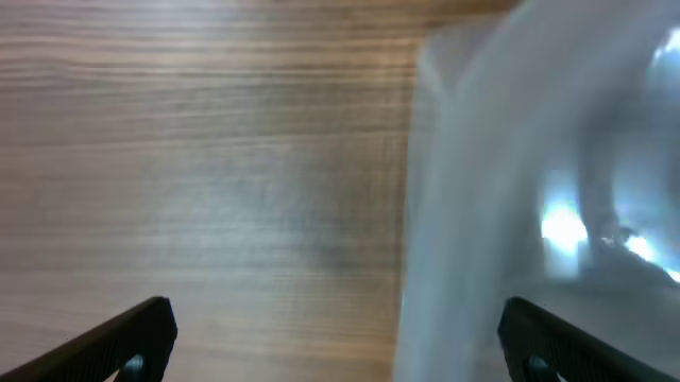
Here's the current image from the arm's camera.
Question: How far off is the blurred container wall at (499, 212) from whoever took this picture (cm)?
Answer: 13.9 cm, roughly.

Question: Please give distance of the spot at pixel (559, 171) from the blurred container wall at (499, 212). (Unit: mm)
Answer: approx 26 mm

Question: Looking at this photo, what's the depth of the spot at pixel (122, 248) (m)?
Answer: Depth: 0.161 m.

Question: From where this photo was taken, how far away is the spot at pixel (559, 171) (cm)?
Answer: Looks like 12.9 cm.

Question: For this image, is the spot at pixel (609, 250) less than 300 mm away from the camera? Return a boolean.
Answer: true

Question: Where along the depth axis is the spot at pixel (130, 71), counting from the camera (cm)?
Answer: Close to 12.2 cm.

